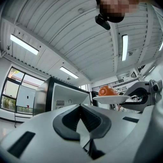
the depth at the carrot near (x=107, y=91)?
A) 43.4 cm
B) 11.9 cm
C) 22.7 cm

B) 11.9 cm

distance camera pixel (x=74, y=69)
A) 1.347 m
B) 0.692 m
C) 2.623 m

C) 2.623 m

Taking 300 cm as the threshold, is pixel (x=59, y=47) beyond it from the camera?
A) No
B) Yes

A) No

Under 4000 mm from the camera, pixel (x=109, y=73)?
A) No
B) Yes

B) Yes

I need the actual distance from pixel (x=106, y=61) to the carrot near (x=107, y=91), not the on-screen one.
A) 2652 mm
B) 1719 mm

A) 2652 mm

